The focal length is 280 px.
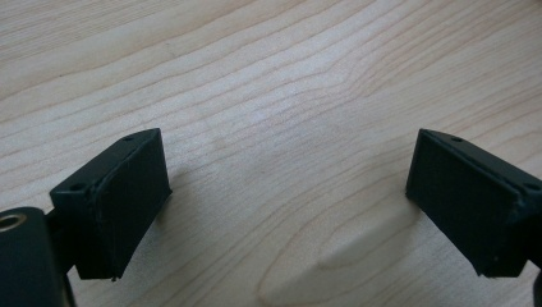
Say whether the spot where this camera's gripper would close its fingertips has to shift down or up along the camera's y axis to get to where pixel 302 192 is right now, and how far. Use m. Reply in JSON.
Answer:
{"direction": "down", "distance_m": 0.019}

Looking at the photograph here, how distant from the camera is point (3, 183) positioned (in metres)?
0.101

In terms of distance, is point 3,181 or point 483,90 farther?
point 483,90

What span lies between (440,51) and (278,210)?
0.352ft

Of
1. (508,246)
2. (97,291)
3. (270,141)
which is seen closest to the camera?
(508,246)

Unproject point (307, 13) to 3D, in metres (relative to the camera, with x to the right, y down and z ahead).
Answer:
(0.018, -0.069, 0.136)

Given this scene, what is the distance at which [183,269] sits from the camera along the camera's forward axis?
0.092 m

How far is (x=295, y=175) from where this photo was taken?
0.105 meters

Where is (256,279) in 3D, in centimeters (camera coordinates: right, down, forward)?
(-0.5, 4.2, 9.1)

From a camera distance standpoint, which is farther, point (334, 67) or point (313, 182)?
point (334, 67)

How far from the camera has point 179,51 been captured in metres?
0.126

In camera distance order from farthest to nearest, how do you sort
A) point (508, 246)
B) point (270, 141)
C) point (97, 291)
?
point (270, 141) → point (97, 291) → point (508, 246)

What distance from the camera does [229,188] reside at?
0.103 metres

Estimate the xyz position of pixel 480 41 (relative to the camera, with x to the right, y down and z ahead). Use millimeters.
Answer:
(101, -54, 133)

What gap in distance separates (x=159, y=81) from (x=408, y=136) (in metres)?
0.107

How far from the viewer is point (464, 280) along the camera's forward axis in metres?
0.092

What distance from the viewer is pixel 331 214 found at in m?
0.100

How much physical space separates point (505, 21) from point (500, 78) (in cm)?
3.8

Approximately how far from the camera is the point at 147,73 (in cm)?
12.1

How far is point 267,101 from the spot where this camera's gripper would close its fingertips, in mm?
21

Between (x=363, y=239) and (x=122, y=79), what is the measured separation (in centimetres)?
11.7

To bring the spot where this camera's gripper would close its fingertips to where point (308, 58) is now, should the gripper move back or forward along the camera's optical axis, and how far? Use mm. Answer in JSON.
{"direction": "forward", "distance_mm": 18}

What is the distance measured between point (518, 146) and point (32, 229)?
0.524 feet

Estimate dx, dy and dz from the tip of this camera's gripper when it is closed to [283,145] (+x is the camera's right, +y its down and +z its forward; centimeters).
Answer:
(0.0, 0.1, 0.2)

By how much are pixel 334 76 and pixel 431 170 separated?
0.061 metres

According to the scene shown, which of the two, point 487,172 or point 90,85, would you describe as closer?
point 487,172

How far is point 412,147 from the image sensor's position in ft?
0.364
